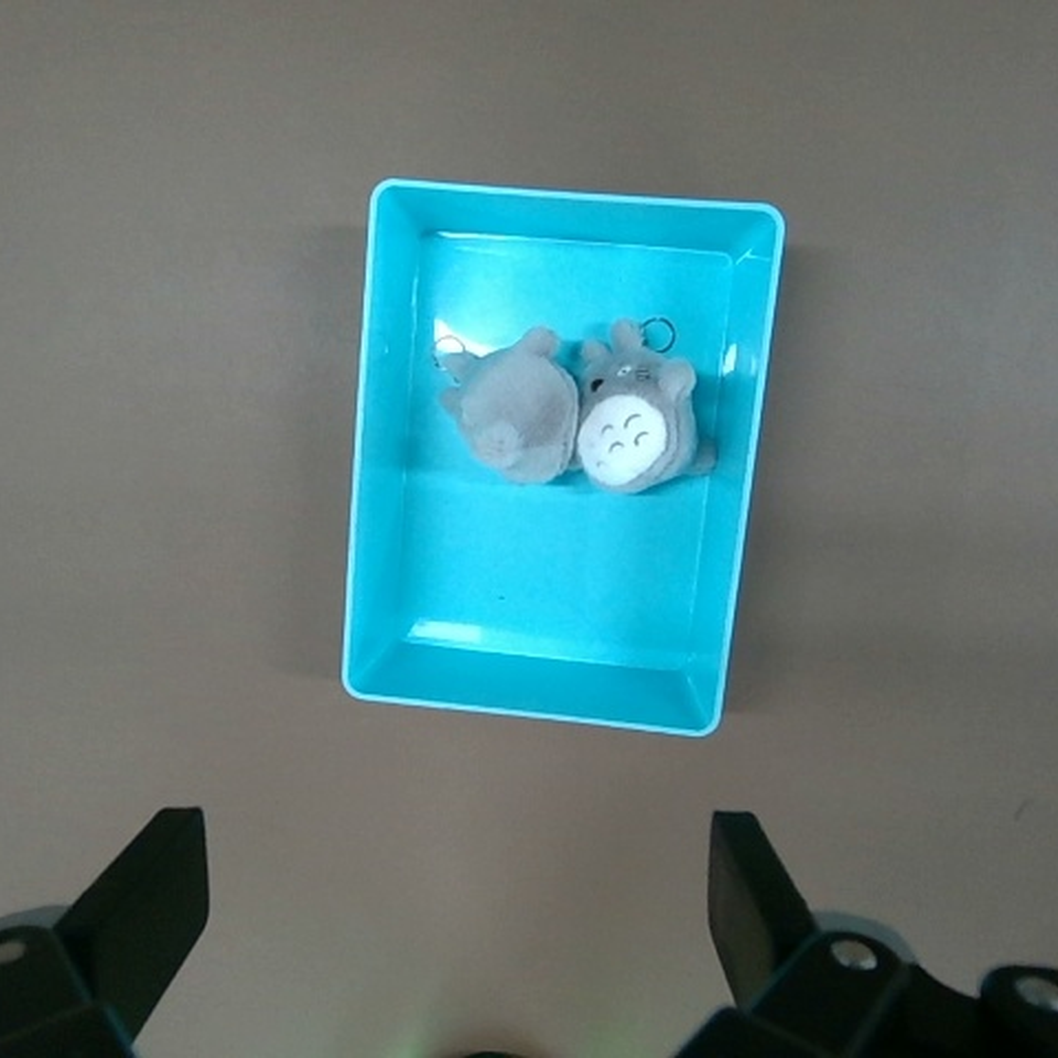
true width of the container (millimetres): 245
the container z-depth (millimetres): 631
